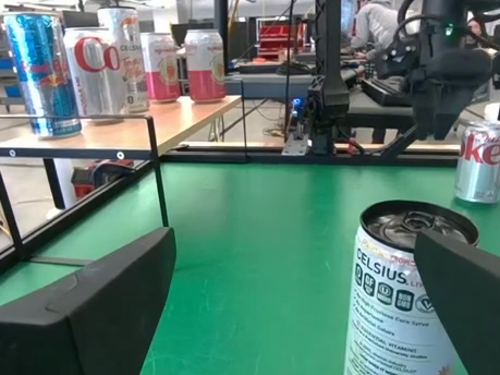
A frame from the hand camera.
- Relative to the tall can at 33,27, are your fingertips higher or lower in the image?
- The fingertips are lower in the image.
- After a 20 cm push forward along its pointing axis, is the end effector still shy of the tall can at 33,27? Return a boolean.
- True
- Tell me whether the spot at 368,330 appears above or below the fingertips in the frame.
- The spot at 368,330 appears below the fingertips in the frame.
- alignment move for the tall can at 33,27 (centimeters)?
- You'd go 25.3 cm to the left and 8.3 cm up.
